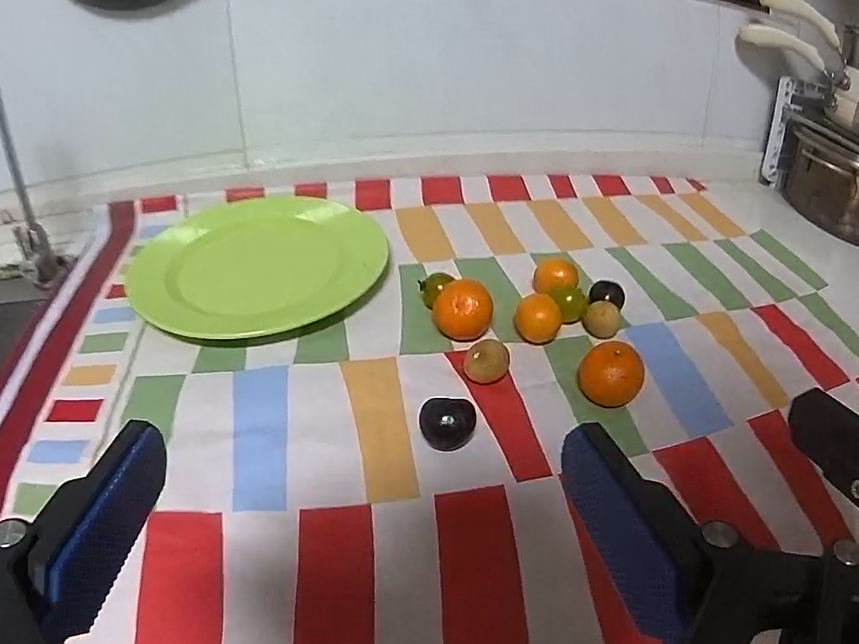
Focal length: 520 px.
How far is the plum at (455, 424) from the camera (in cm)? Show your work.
Actual size: about 3.1 cm
Edge pixels: (419, 424), (477, 424)
Size in pixels = 477 - 419 = 58 px
Depth = focal length * actual size / size in pixels = 520 * 3.1 / 58 = 27.8 cm
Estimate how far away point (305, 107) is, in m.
0.512
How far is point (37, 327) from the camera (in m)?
0.379
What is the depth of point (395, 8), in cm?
46.4
